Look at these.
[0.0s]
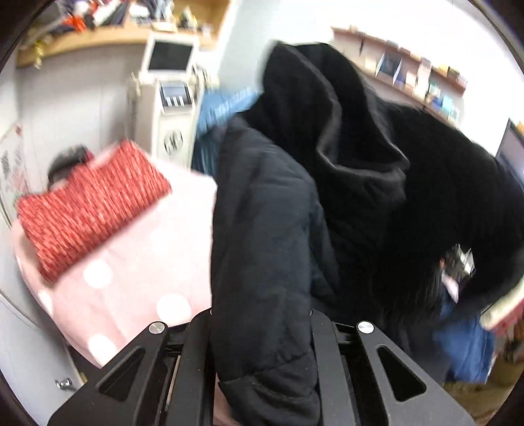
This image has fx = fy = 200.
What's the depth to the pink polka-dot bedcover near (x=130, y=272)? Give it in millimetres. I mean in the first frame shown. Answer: 372mm.
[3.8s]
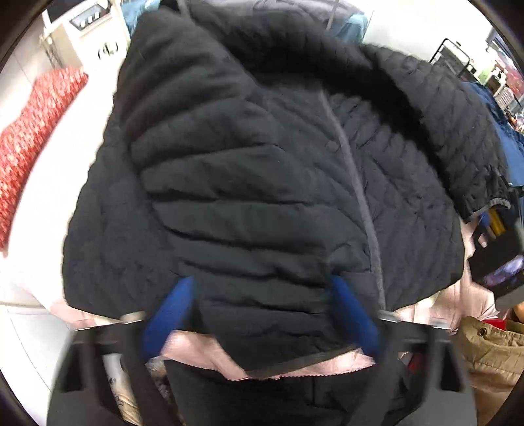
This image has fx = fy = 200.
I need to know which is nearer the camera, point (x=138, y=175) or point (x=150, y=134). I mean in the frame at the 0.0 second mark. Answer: Point (x=138, y=175).
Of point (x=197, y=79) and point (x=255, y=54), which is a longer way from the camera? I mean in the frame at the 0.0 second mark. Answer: Point (x=255, y=54).
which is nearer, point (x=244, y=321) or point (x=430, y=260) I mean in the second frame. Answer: Point (x=244, y=321).
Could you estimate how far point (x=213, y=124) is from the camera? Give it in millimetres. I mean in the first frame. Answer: 1485mm.
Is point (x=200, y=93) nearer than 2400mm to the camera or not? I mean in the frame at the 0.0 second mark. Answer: Yes.
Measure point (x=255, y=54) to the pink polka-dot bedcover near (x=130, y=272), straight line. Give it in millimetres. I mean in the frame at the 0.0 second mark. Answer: 2683mm.
